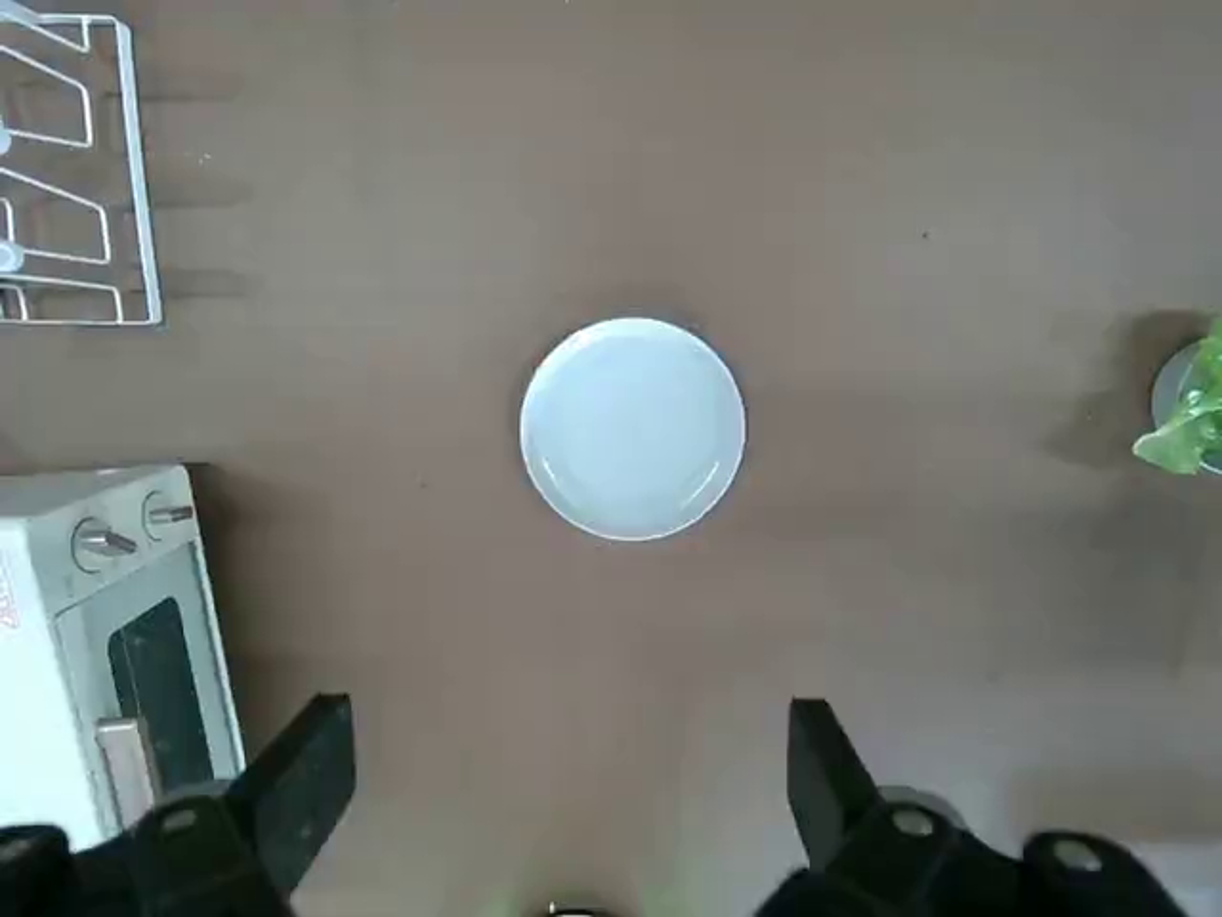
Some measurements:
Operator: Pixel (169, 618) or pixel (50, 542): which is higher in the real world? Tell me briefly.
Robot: The one that's higher is pixel (50, 542).
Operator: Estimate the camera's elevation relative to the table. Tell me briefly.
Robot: The camera is 0.622 m above the table.
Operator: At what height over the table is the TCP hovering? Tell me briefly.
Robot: The tool tip's height over the table is 0.479 m.
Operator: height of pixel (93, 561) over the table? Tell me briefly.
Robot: Pixel (93, 561) is 0.156 m above the table.
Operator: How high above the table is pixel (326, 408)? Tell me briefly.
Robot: Measured up from the table, pixel (326, 408) is at 0.000 m.
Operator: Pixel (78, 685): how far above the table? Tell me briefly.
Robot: Measured up from the table, pixel (78, 685) is at 0.190 m.
